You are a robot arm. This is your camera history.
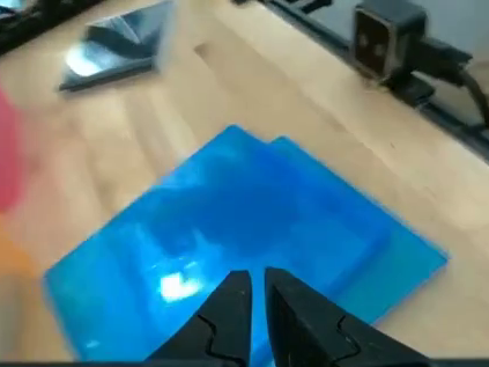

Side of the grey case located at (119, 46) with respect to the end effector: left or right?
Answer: Left.
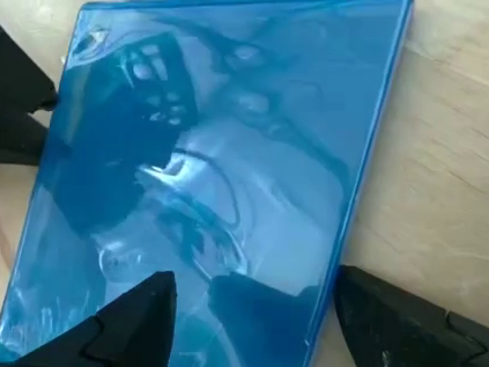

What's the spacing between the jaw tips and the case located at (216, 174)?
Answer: 3.8 cm.
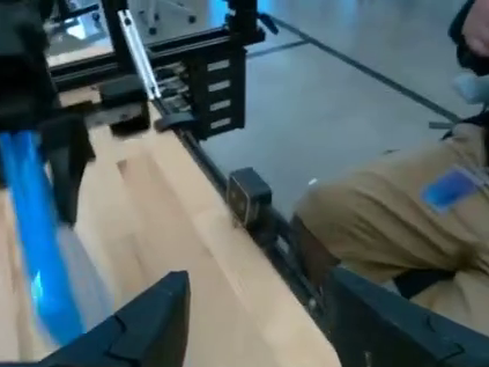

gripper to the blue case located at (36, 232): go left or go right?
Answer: Left.
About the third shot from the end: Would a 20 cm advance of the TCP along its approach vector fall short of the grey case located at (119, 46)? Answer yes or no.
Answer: Yes.
